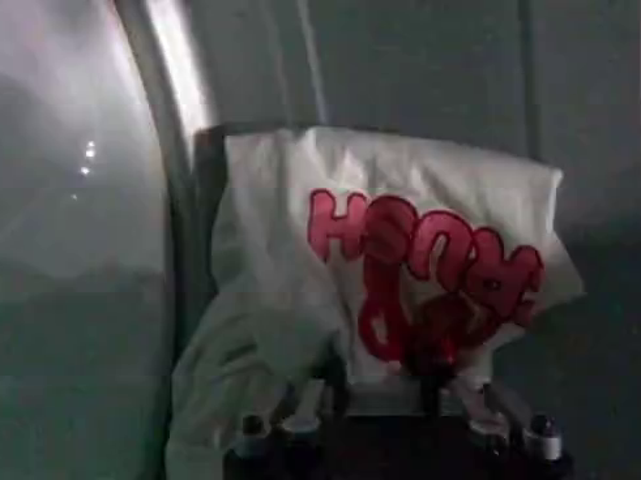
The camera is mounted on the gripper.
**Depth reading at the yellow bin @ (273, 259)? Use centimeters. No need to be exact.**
No yellow bin visible.

**Locate the clothes with one point.**
(384, 247)

**How far from the camera would you say pixel (263, 90) is? Use centimeters. No need to be exact.**
16 centimeters.

